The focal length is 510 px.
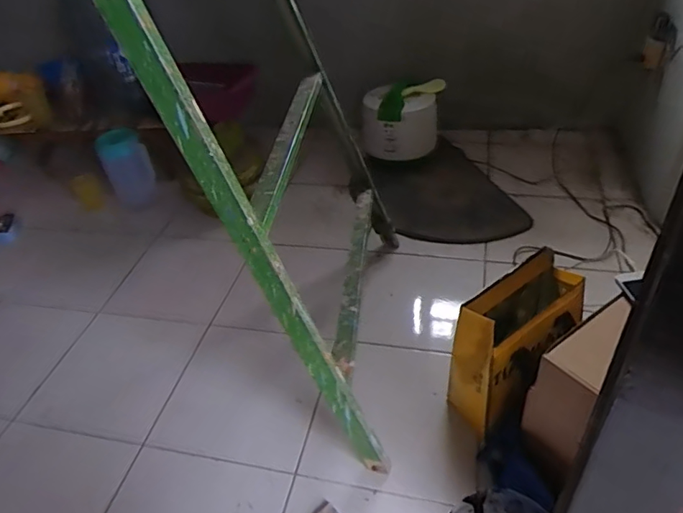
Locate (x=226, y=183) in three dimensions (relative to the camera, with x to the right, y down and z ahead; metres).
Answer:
(-0.129, -0.082, 0.568)

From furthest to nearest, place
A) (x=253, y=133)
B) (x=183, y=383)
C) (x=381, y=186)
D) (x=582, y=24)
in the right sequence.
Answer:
(x=582, y=24) > (x=381, y=186) > (x=253, y=133) > (x=183, y=383)

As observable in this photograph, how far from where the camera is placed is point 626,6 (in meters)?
1.628

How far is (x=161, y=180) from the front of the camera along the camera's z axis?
1518mm

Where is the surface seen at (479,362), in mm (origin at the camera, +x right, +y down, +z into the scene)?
(211, 162, 779)

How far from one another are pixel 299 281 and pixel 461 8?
1187mm

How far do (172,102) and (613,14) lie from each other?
65.55 inches

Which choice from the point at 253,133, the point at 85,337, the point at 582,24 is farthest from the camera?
the point at 582,24

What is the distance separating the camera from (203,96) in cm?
128.9

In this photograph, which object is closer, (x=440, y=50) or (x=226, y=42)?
(x=226, y=42)

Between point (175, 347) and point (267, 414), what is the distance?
29.3cm

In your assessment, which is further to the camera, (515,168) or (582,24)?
(582,24)

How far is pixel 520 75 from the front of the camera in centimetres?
181.7

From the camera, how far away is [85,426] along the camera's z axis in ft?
3.330

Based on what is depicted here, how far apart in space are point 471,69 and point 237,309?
4.023 feet

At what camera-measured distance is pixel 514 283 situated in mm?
829

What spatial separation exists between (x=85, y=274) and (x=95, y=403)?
1.779 feet

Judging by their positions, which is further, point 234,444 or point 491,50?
point 491,50

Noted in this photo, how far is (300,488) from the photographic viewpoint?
86.0 centimetres

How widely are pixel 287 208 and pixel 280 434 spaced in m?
0.748

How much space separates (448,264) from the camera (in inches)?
48.88

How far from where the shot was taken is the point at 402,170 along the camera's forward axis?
159.4 centimetres

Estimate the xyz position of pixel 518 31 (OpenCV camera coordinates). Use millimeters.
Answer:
(606, -770, 1744)
